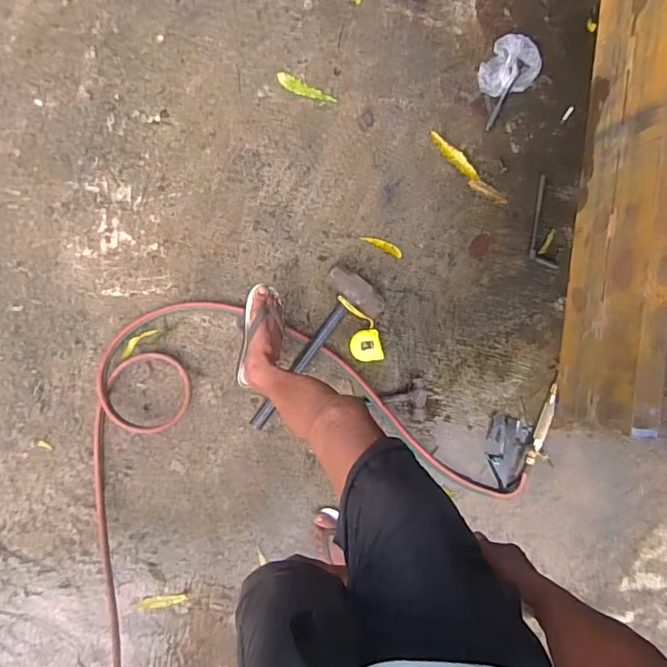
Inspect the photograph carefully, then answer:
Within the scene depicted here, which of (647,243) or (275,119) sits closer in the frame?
(647,243)

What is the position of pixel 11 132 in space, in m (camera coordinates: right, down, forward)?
(-0.791, -0.498, 1.238)

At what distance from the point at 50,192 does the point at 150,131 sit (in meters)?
0.282

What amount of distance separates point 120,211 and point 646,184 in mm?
1118

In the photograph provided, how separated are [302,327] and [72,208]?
0.629m

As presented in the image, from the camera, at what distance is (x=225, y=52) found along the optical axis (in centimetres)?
121.6

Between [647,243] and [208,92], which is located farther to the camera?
[208,92]

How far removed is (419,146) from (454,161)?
3.91 inches

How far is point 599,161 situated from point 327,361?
0.751 m

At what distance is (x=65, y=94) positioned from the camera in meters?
1.230

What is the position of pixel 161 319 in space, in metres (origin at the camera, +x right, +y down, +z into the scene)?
(-0.414, -0.035, 1.216)

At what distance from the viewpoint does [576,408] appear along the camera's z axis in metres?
0.645

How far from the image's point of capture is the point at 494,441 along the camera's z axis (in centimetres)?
126.6

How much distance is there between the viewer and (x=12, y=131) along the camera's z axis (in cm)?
123.8

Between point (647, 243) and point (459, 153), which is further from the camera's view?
point (459, 153)

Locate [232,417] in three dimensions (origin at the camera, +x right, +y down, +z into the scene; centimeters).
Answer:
(-24.1, 20.1, 121.5)

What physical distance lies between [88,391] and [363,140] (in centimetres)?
90.9

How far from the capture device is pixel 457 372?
1268 mm

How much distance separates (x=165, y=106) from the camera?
122.0 cm

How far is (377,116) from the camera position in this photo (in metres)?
1.230

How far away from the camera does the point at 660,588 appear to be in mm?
1288
